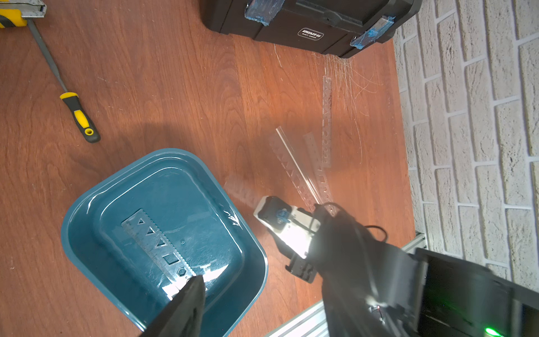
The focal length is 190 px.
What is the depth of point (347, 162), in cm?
49.4
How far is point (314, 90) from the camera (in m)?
0.450
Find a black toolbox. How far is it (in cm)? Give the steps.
Pixel: (319, 26)
Edges: (209, 29), (395, 29)
Span in pixels = 395 - 209 = 186 px
Physical span ≈ 36.5 cm
Distance = focal length · physical span / span in pixels = 190 · 36.5 / 186 = 37.3 cm
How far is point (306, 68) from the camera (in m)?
0.440
